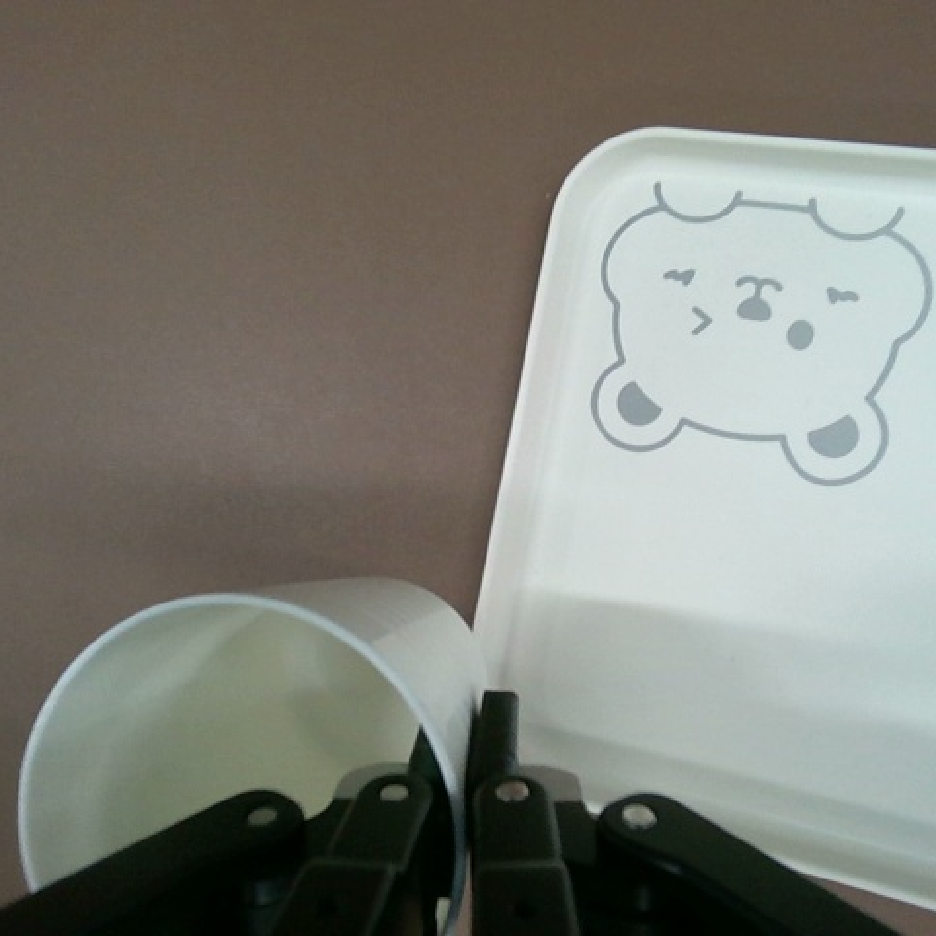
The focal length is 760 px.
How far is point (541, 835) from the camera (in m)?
0.105
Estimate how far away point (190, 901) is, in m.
0.096
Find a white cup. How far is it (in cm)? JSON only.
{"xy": [289, 687], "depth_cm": 19.0}
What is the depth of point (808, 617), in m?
0.237
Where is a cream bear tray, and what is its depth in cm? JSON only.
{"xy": [810, 593], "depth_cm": 23.7}
